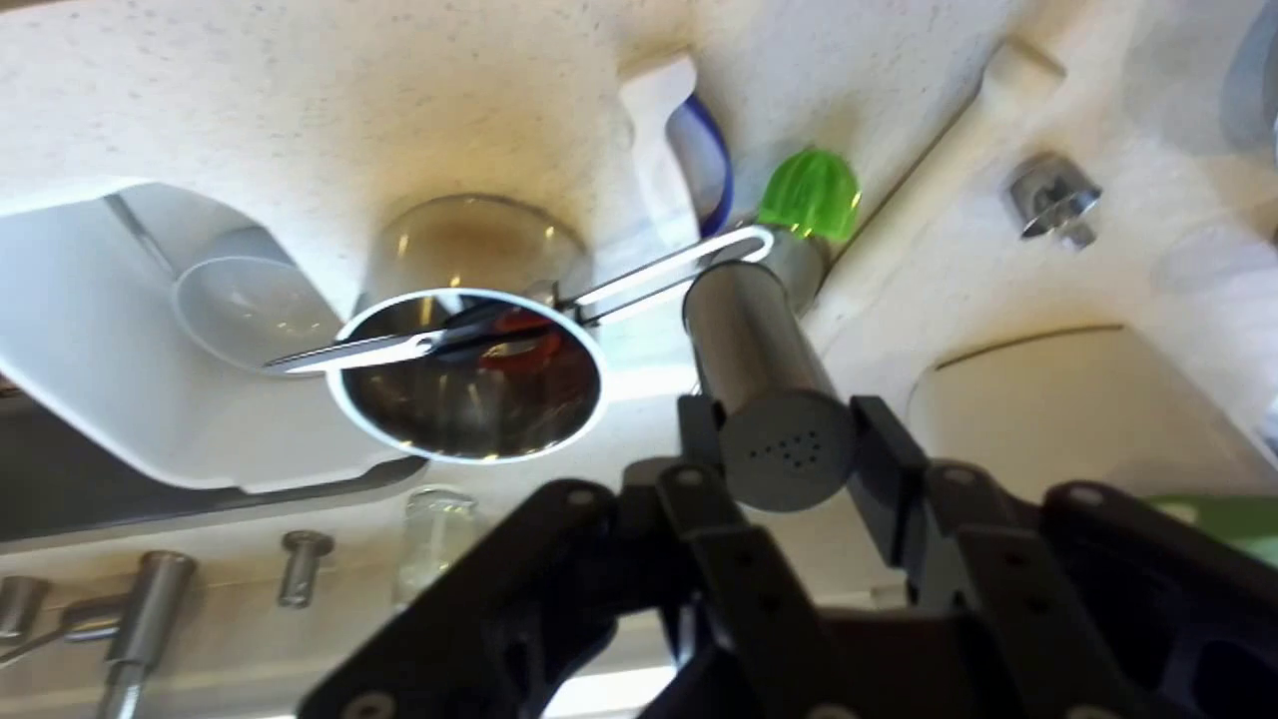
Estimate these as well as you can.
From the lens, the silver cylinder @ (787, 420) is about 15.4 centimeters away.
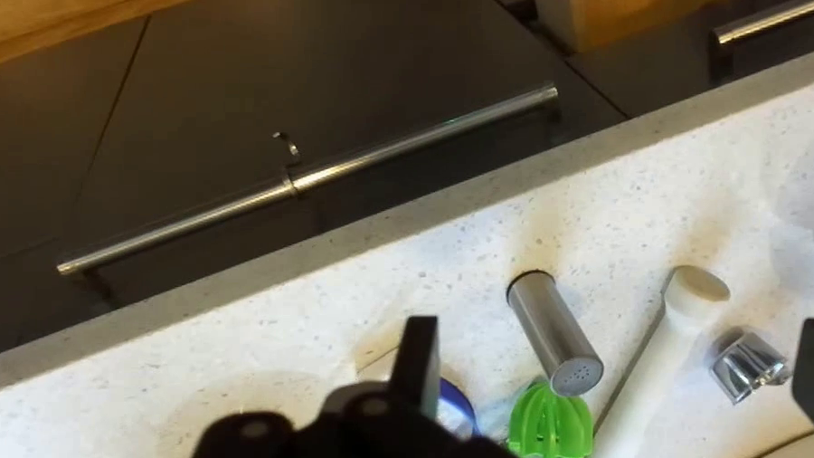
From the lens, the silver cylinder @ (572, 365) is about 36.3 centimeters away.
